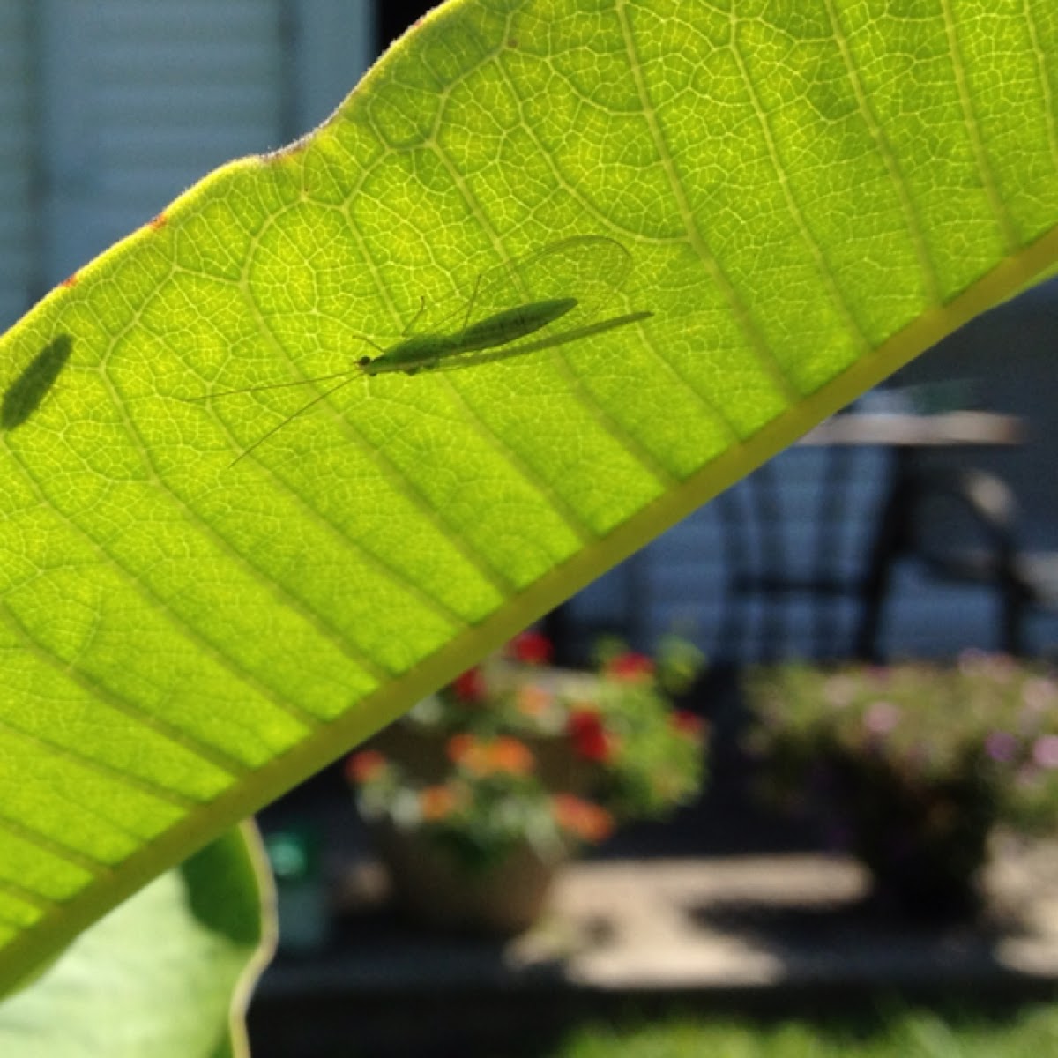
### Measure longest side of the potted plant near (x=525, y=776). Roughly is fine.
Estimated 2 feet.

